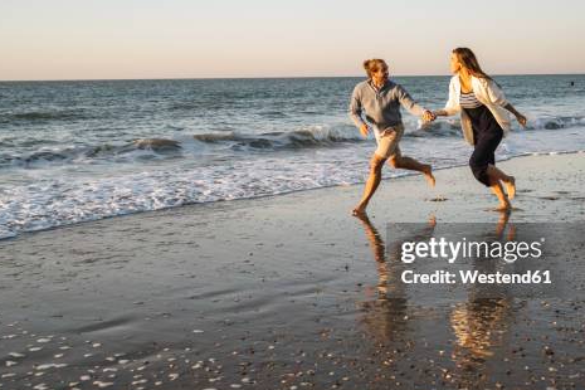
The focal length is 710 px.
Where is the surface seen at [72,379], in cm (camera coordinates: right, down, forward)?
(-117, 98, 382)

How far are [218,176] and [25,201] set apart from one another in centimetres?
356

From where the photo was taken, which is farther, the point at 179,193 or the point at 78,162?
the point at 78,162

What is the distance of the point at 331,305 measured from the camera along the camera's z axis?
4967mm

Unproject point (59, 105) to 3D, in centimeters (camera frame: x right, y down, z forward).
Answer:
(-1452, -563, 4458)

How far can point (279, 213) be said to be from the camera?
29.0 feet

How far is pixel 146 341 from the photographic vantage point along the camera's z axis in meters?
4.36

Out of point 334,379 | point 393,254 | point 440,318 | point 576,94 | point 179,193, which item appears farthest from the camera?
point 576,94

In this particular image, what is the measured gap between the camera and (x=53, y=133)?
2453 centimetres

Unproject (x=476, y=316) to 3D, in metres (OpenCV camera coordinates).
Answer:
(1.21, 0.80, 4.65)

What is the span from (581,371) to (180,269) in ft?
11.4

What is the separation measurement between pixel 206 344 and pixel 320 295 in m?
1.20

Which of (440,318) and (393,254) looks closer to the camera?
(440,318)

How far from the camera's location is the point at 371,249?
6.73 metres

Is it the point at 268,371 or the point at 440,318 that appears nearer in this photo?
the point at 268,371

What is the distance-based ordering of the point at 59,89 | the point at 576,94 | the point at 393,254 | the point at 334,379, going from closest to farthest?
the point at 334,379 < the point at 393,254 < the point at 576,94 < the point at 59,89

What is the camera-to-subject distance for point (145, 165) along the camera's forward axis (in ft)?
48.5

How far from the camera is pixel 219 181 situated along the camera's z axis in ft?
38.5

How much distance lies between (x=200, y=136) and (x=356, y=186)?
9565mm

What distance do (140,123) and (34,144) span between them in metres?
8.47

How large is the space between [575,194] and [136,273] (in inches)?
254

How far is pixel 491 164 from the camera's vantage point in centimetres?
858

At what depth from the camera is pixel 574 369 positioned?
369cm
